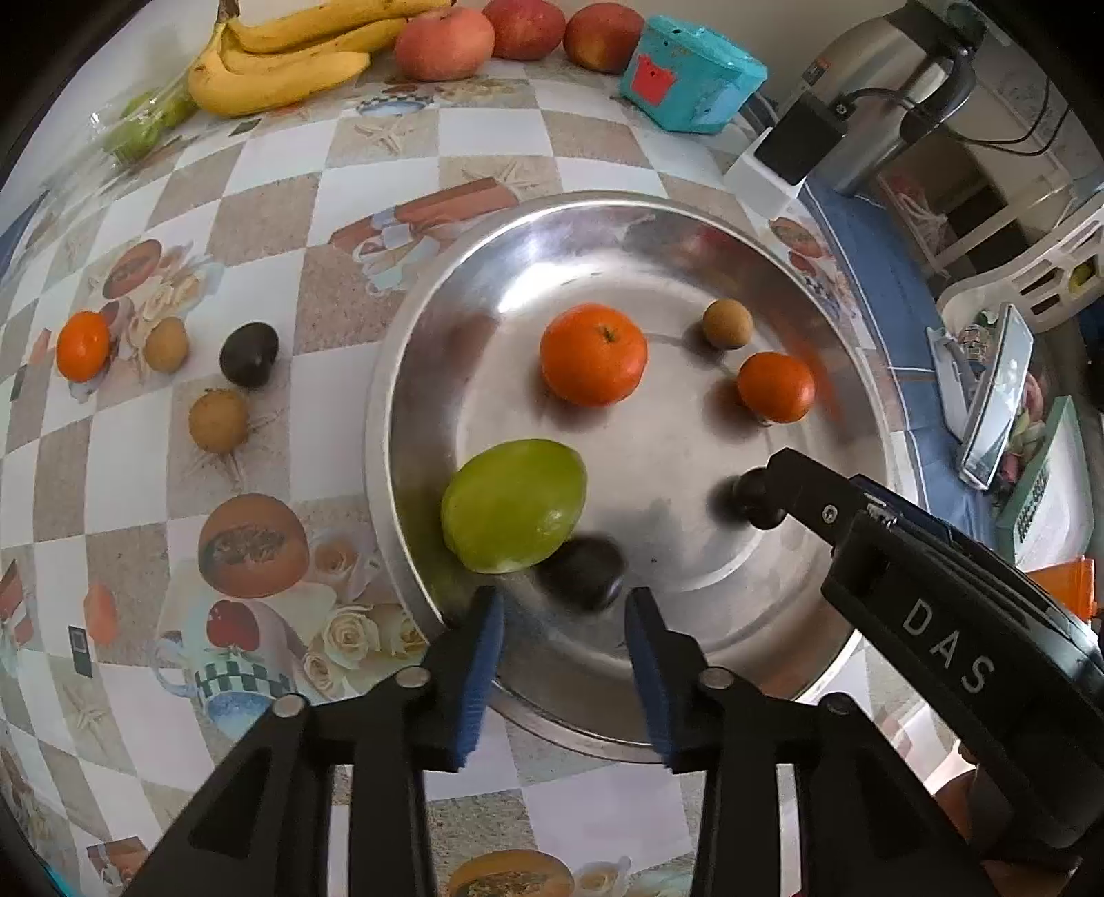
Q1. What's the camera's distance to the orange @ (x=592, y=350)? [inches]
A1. 5.5

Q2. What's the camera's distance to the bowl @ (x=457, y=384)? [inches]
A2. 6.0

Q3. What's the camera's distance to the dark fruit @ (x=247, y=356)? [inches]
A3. 4.9

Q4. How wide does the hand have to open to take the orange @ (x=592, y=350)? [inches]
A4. 1.5

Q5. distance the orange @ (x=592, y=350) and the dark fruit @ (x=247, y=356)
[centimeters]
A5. 13.1

